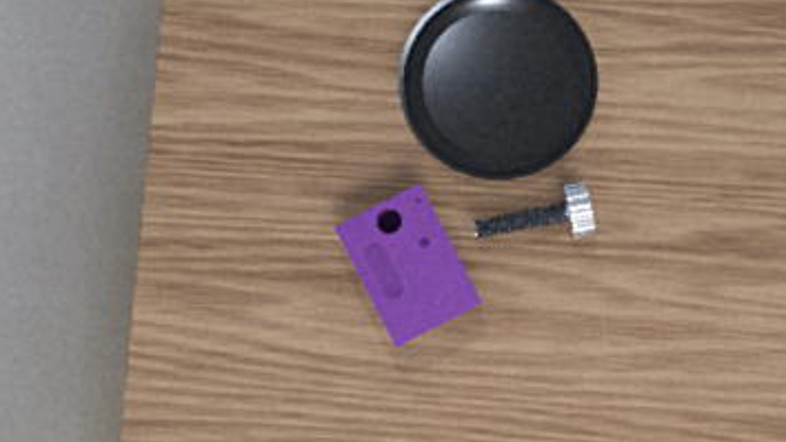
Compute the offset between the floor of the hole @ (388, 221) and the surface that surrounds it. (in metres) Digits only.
0.040
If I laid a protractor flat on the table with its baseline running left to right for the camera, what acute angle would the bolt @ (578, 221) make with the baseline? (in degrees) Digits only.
11
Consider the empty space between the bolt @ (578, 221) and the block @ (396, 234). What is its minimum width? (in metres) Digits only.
0.021
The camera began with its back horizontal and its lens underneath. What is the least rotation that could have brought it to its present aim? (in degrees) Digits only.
4
